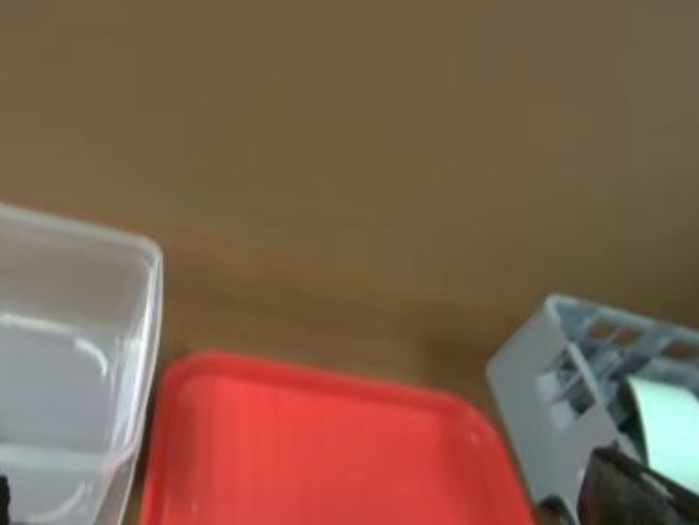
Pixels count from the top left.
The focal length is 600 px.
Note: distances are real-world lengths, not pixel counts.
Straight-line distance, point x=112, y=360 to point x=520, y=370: 14.6 inches.
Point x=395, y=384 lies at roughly 21.3 inches from the camera.
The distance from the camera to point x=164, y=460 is 15.8 inches.
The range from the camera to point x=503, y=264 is 27.9 inches.
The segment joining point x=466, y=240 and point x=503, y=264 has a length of 2.5 inches.
